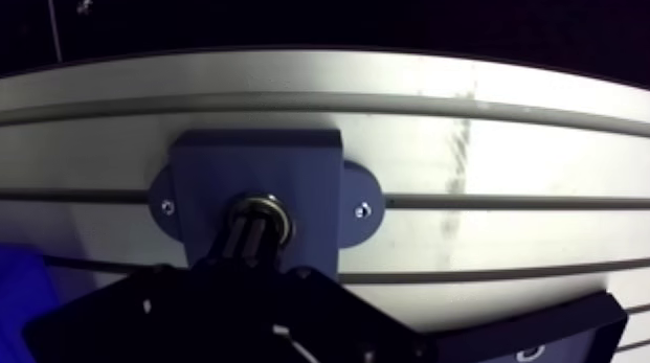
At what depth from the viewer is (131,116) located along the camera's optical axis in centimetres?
18.1

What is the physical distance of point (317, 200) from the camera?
6.93 inches

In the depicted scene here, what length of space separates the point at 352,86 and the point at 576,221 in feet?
0.516

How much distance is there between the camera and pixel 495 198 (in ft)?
0.673

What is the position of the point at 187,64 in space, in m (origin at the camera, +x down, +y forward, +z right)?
(-0.054, 0.171, -0.063)

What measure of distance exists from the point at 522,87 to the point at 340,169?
3.91 inches

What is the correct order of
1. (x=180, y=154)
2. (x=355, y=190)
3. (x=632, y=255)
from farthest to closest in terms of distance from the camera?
1. (x=632, y=255)
2. (x=355, y=190)
3. (x=180, y=154)

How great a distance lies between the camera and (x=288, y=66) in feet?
0.567

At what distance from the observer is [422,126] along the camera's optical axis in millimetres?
184

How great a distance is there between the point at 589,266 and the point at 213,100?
0.257 m

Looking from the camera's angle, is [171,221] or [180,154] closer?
[180,154]

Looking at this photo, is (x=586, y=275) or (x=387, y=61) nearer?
(x=387, y=61)

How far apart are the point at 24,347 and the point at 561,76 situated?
0.344m

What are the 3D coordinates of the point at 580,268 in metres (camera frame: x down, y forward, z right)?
(0.057, 0.227, 0.173)

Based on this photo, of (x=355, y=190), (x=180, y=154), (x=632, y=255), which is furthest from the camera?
(x=632, y=255)

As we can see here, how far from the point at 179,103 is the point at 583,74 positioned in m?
0.207

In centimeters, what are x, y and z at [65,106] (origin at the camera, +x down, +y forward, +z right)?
(-4.2, 18.3, -14.2)

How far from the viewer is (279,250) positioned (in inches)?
7.03

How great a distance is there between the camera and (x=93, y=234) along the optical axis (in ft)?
0.690

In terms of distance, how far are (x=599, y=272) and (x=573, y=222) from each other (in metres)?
0.060

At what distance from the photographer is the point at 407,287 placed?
0.741 ft

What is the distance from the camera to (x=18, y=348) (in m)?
0.175
